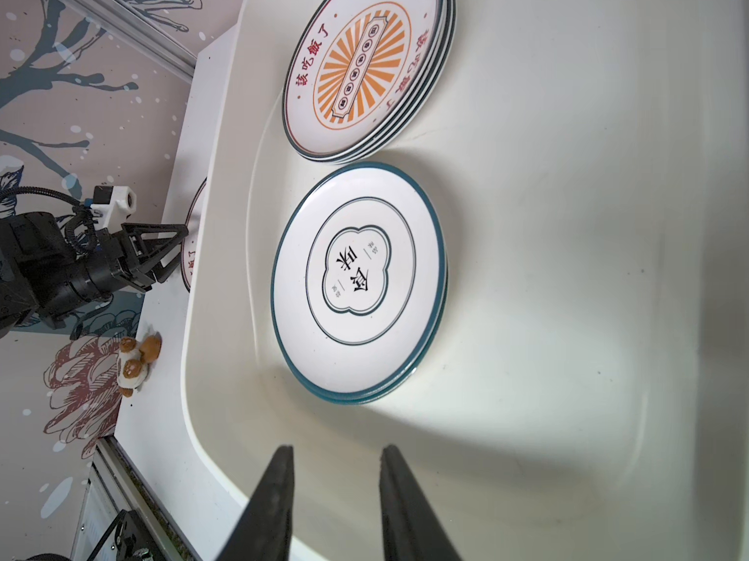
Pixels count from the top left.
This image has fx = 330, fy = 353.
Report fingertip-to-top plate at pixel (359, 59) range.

12.5 in

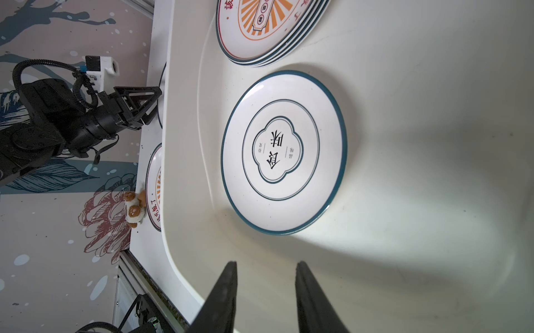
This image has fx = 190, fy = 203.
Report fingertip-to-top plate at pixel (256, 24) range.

10.5 in

